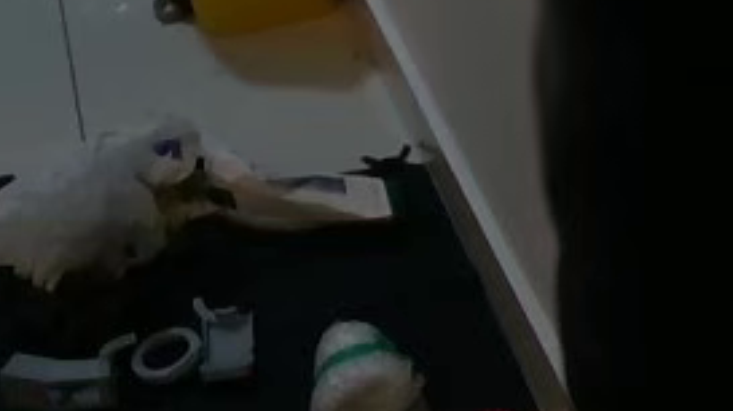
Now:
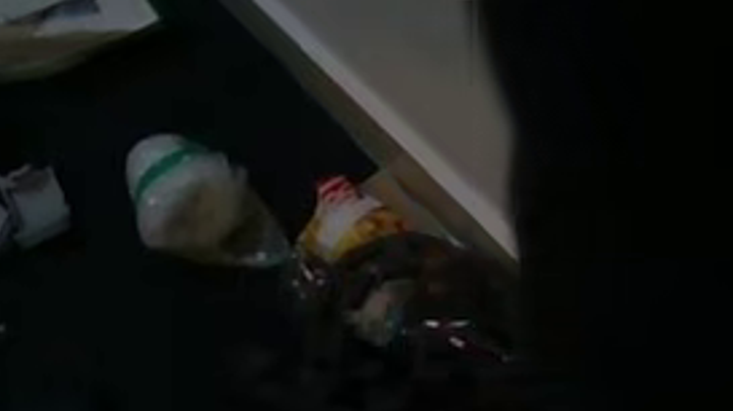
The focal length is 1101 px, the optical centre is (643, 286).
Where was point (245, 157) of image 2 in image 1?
[426, 366]
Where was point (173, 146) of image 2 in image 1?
[368, 336]
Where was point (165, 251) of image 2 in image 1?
out of view
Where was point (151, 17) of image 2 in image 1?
[386, 211]
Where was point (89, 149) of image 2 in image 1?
[290, 309]
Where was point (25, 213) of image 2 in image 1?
[214, 349]
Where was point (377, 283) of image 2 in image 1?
out of view
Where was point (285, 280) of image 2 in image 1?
out of view
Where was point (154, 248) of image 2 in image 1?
out of view
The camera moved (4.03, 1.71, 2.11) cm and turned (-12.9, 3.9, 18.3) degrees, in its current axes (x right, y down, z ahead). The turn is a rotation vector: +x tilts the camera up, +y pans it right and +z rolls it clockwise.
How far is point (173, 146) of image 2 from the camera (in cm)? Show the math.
Match in image 1: (368, 336)
Lens distortion: small
Corrected for the turn = (368, 336) rotated by (12.9, -3.9, -18.3) degrees = (277, 188)
Disparity in x = 277 - 173 = 104 px
Pixels from centre = 277 - 643 = -366 px
Depth = (focal length * move right - pixels from centre * move ahead) / disparity = (1101 * 4.03 - (-366) * 2.11) / 104 = (4437.03 - (-772.26)) / 104 = 5209.29 / 104 = 50.1 cm
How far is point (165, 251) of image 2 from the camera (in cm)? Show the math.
Match in image 1: out of view, so can't triangulate
Depth by eye ≈ 49.2 cm
